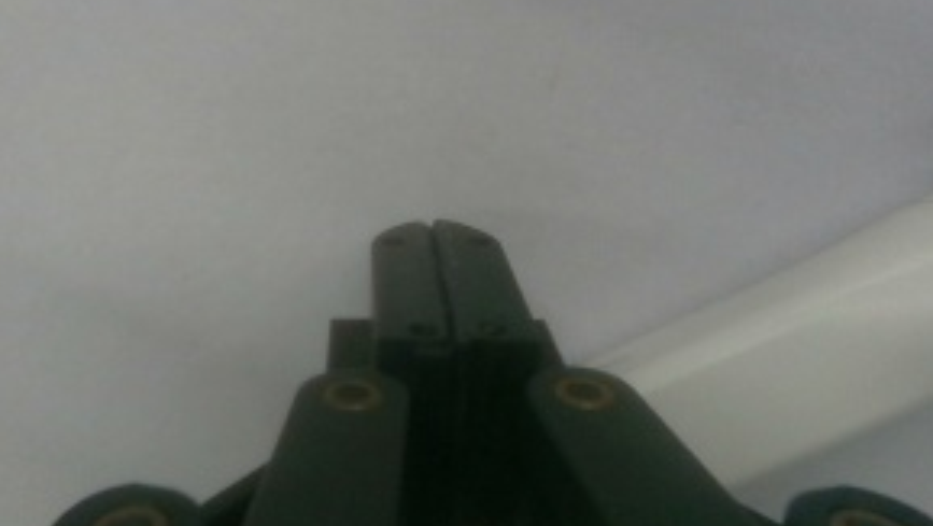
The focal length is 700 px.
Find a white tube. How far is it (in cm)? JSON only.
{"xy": [847, 314], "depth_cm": 11.0}
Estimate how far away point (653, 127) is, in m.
0.116
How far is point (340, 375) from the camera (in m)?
0.076
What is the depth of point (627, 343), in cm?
10.9
